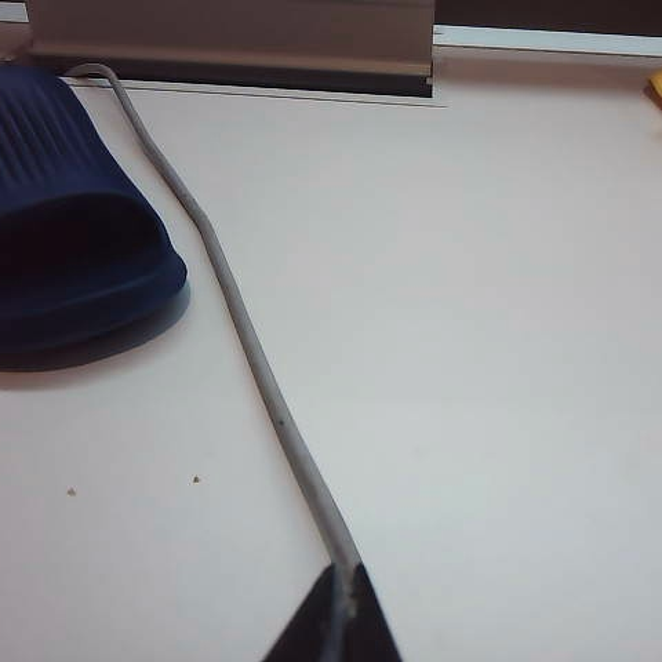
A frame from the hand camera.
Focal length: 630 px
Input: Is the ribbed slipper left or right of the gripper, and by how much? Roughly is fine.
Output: From here, 16 cm left.
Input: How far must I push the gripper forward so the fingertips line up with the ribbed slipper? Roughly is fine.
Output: Roughly 21 cm.
